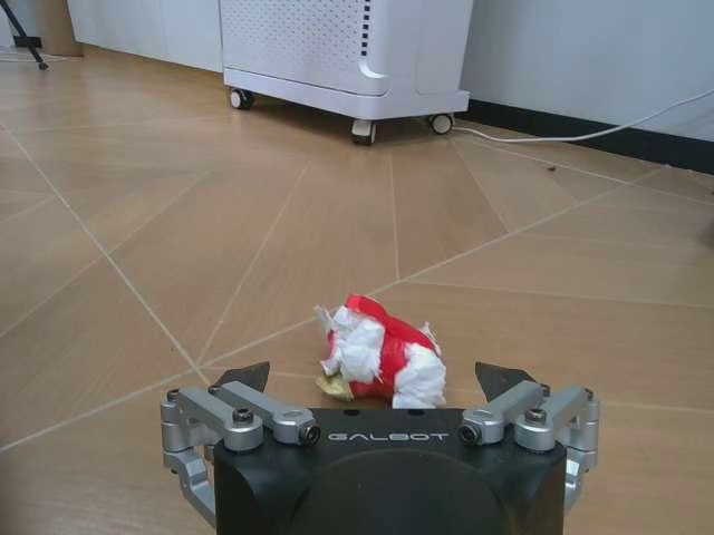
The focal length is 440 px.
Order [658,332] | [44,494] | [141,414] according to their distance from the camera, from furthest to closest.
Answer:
1. [658,332]
2. [141,414]
3. [44,494]

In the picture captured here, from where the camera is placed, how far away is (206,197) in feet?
1.889

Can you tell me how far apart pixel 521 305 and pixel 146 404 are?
1.008 ft

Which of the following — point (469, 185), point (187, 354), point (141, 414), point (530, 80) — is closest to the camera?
point (141, 414)

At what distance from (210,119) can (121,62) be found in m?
1.419

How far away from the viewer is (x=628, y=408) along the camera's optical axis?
0.287 metres

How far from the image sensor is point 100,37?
1925 millimetres

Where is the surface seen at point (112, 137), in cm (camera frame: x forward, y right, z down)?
(82.9, -45.7, -25.4)

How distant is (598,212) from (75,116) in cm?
106.4

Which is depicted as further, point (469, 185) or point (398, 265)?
point (469, 185)

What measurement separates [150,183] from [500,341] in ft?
1.696

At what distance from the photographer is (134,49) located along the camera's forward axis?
1.662 metres

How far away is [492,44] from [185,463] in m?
1.261

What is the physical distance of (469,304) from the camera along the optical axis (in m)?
0.387

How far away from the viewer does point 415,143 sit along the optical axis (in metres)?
0.949

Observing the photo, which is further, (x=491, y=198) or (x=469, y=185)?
(x=469, y=185)

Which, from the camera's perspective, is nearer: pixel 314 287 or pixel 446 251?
pixel 314 287

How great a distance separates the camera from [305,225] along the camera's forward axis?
0.517m

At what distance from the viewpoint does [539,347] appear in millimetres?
339

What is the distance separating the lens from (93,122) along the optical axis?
3.072 ft

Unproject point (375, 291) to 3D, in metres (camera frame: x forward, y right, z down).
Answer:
(0.396, 0.021, 0.019)

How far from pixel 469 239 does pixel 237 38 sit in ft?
2.878

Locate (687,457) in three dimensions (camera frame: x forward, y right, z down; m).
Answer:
(0.255, 0.196, 0.109)
